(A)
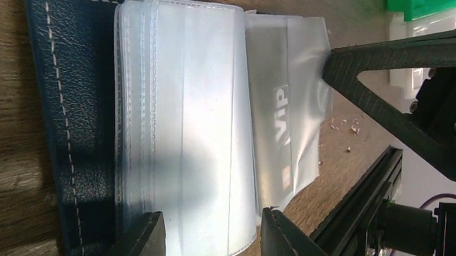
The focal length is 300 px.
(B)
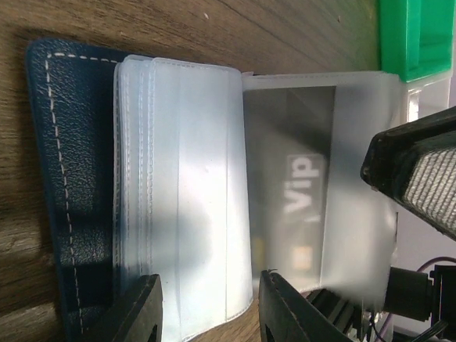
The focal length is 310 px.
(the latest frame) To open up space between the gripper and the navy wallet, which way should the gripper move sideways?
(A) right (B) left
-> A
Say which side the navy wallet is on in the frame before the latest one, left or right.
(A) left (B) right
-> A
